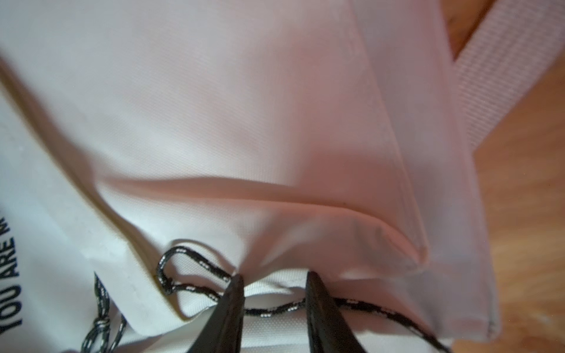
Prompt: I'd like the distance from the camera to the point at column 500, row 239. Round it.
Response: I'd say 9 cm.

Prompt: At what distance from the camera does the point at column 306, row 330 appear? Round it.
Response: Roughly 10 cm.

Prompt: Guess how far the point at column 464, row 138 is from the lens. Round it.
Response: Maybe 8 cm.

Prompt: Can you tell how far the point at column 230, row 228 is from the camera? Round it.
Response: 9 cm from the camera.

